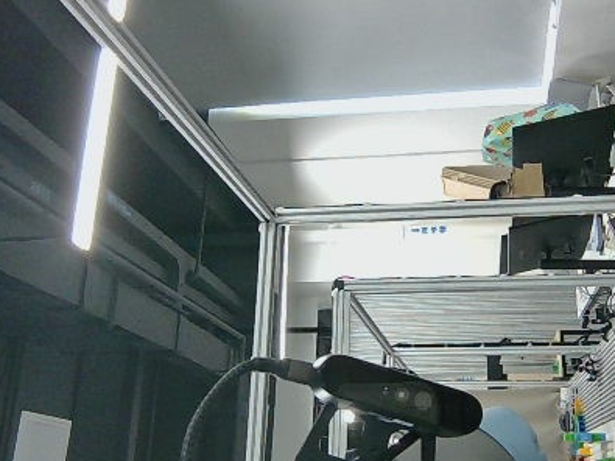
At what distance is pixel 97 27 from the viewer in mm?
945

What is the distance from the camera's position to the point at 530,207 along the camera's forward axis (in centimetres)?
151.0

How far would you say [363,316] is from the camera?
2617mm

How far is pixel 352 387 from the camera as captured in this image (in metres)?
0.338

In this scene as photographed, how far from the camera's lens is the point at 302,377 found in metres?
0.353

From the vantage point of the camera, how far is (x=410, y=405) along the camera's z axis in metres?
0.338

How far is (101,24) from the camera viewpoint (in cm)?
94.5
